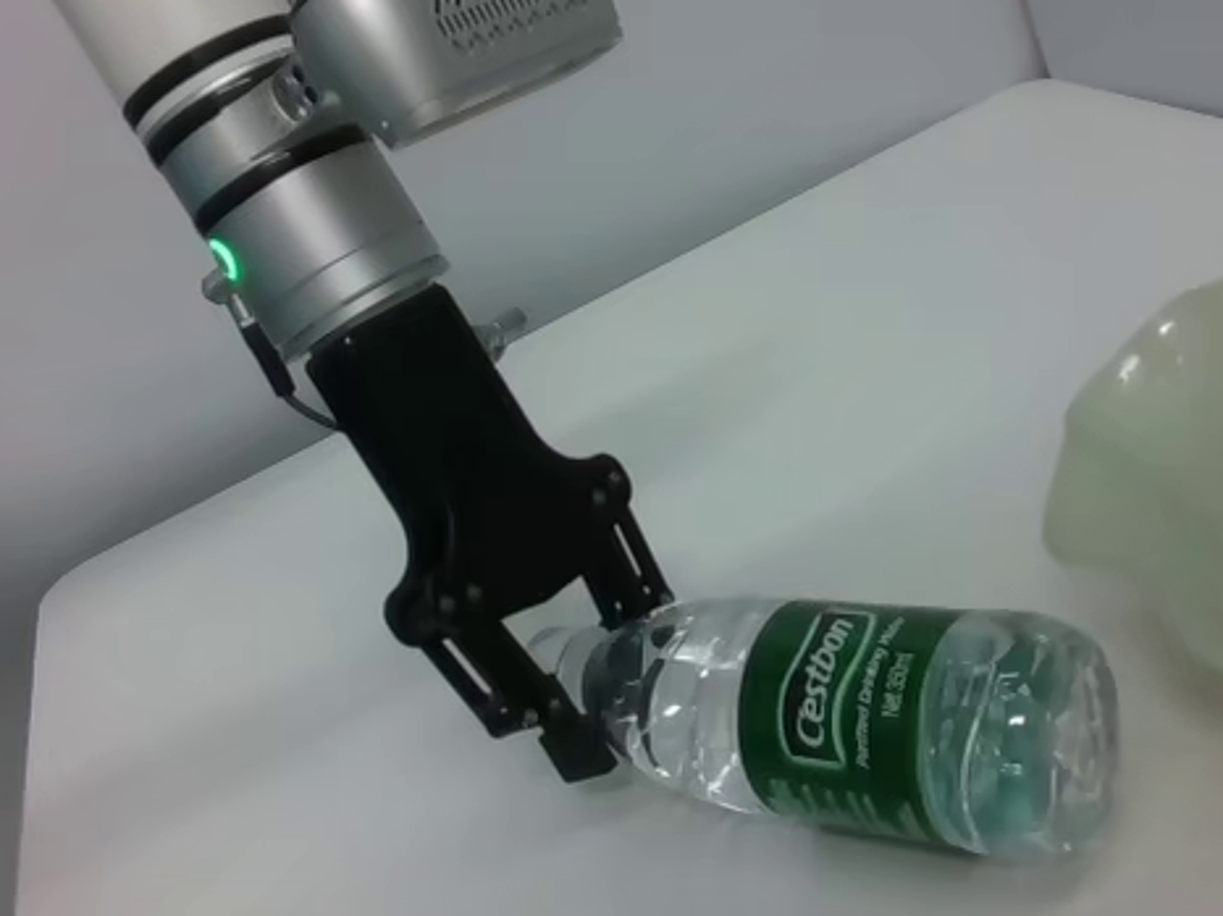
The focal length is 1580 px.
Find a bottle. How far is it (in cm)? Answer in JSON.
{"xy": [959, 730], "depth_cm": 37.9}
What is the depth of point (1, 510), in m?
0.800
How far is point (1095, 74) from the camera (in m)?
0.838
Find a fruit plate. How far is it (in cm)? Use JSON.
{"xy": [1198, 452], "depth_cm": 47.6}
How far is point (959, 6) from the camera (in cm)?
86.3
